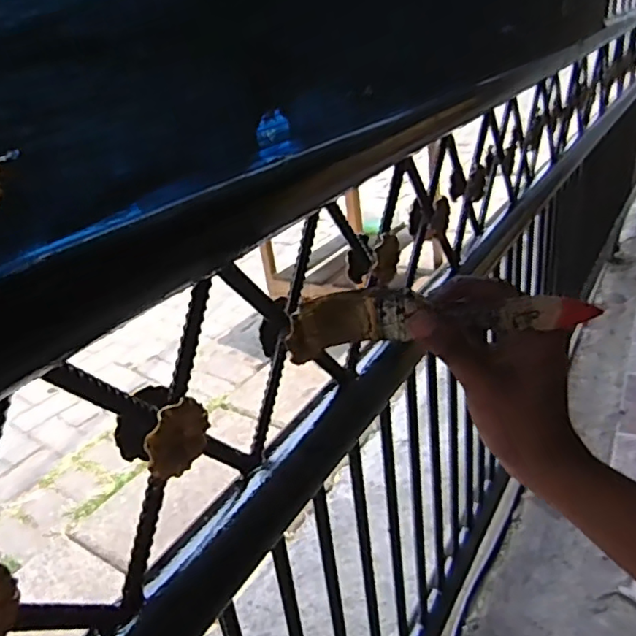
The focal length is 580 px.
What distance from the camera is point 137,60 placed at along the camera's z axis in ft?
0.710

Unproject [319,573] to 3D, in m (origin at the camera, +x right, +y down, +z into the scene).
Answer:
(-0.001, 0.496, 1.117)

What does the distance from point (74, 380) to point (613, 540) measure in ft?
1.077

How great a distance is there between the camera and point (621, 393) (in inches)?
54.76

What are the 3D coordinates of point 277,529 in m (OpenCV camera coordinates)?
(-0.028, 0.138, 0.376)

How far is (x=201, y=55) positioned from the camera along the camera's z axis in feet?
0.801

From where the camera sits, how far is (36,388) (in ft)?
5.987

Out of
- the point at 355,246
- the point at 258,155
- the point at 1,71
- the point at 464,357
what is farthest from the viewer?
the point at 355,246

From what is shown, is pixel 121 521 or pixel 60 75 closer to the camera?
pixel 60 75

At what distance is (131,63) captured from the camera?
8.45 inches

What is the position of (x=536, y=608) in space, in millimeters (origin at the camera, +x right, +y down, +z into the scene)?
(341, 458, 924)

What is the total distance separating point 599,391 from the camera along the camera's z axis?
1.403m

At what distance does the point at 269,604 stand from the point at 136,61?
109.8cm

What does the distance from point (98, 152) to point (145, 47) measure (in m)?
0.045

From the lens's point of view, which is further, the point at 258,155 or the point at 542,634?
the point at 542,634

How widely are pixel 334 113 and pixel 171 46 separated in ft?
0.405

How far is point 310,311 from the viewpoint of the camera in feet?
1.206

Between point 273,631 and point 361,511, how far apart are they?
646 mm

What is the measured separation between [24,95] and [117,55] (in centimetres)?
4.0

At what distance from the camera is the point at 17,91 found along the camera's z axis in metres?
0.181

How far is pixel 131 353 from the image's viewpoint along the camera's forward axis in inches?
80.08

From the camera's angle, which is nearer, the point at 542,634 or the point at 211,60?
the point at 211,60

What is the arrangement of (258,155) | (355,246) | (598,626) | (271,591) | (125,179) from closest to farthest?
(125,179), (258,155), (355,246), (598,626), (271,591)
